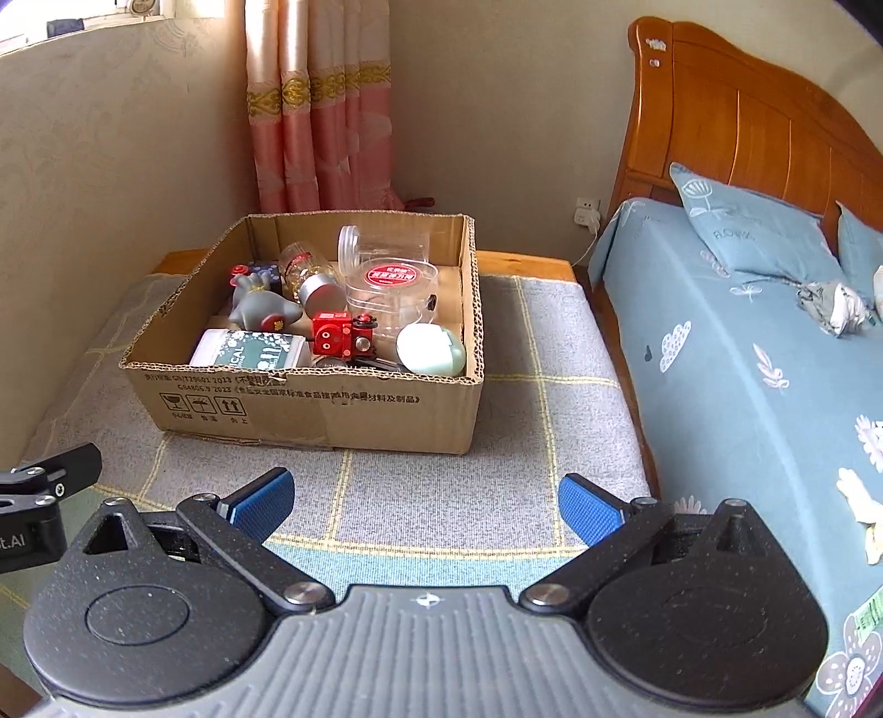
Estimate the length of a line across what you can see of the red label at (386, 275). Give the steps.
Real size: about 4.5 cm
Edges: (365, 276), (418, 274)
Apparent size = sqrt((418 - 365)^2 + (276 - 274)^2) = 53 px
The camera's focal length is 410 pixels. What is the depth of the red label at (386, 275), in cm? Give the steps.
Depth = focal length * real size / apparent size = 410 * 4.5 / 53 = 34.8 cm
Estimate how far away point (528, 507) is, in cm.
26.4
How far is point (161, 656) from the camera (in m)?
0.04
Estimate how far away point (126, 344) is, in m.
0.35
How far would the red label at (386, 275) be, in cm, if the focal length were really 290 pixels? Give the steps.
Depth = focal length * real size / apparent size = 290 * 4.5 / 53 = 24.6 cm
